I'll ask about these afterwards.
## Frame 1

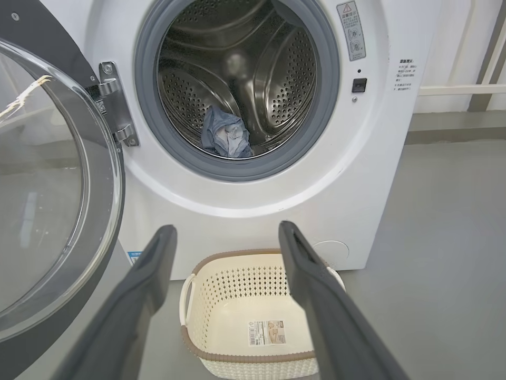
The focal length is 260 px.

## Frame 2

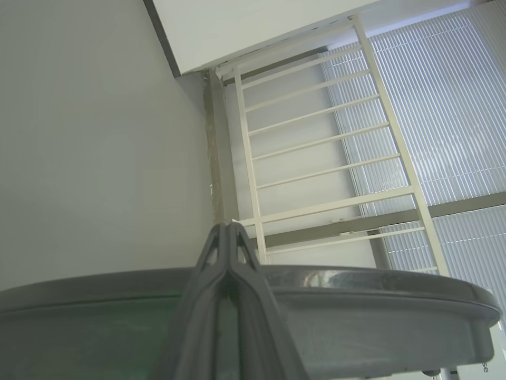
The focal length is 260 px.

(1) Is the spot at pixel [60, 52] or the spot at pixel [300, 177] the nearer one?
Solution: The spot at pixel [60, 52].
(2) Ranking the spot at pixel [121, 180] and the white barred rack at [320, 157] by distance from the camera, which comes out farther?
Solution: Looks like the white barred rack at [320, 157].
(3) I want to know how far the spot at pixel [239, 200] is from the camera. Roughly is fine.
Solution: Looks like 55 inches.
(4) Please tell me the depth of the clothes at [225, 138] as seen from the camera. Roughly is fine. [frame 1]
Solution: It's 22 inches away.
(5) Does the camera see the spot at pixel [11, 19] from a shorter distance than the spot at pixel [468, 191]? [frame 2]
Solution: Yep
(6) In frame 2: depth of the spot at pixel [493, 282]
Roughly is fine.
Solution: The camera is 41 inches from the spot at pixel [493, 282].
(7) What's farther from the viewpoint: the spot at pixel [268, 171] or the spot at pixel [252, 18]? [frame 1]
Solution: I'd go with the spot at pixel [252, 18].
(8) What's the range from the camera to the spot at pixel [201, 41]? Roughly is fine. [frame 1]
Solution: It's roughly 24 inches from the lens.
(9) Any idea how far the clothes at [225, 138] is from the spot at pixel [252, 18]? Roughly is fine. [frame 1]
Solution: About 11 inches.
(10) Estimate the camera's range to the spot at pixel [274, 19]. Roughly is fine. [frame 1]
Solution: It's about 22 inches away.
